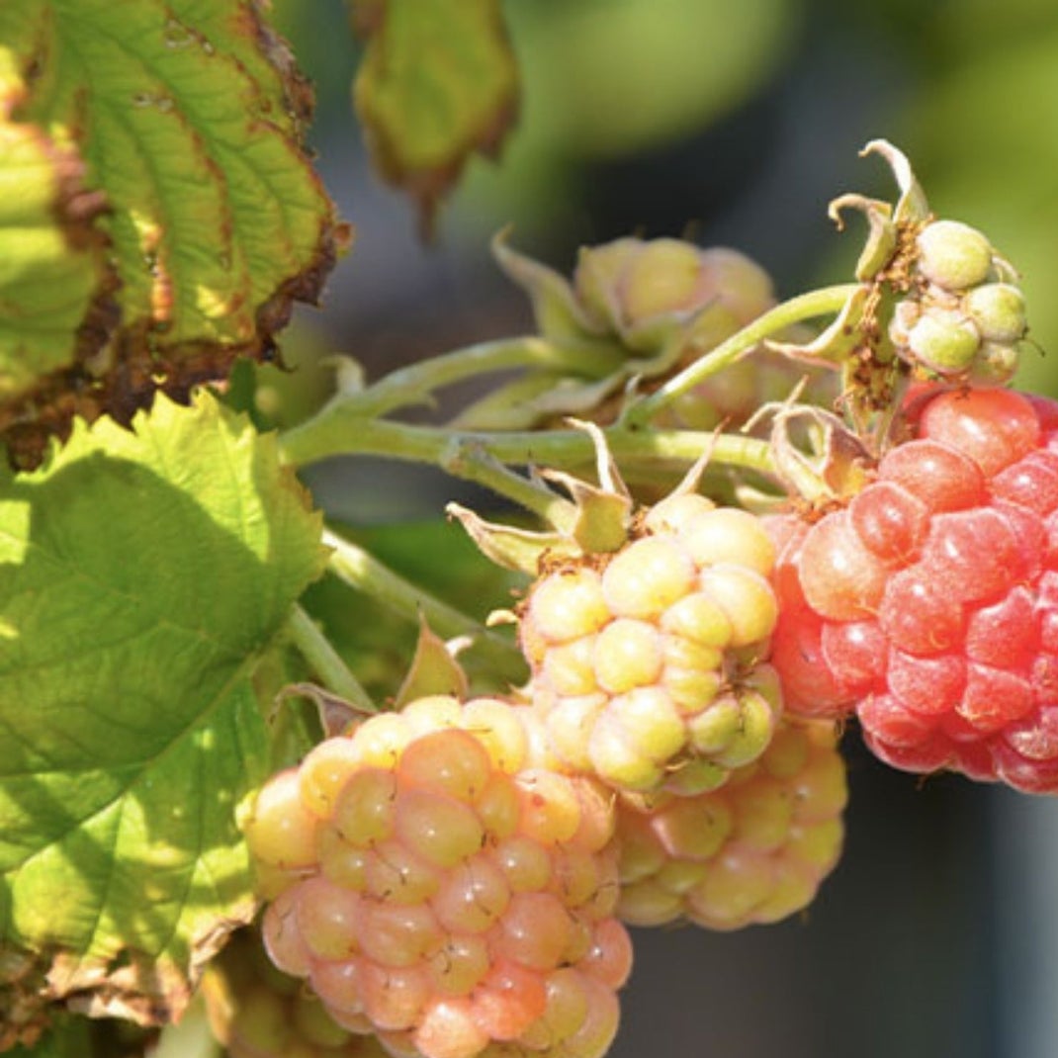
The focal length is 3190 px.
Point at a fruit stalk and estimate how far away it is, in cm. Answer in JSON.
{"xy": [324, 661], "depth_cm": 15.1}
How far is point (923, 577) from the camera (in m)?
0.143
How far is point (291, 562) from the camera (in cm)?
15.0
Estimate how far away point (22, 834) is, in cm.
14.4
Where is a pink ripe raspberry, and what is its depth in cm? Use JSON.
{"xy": [989, 600], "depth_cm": 14.4}
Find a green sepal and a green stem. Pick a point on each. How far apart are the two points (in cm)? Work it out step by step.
Green sepal: at (433, 667), depth ≈ 14.9 cm
Green stem: at (514, 448), depth ≈ 15.3 cm
Difference across the image ≈ 1.1 cm
Depth difference = 15.3 - 14.9 = 0.4 cm
Total distance = sqrt(difference across the image^2 + depth difference^2) = sqrt(1.1^2 + 0.4^2) = 1.2 cm
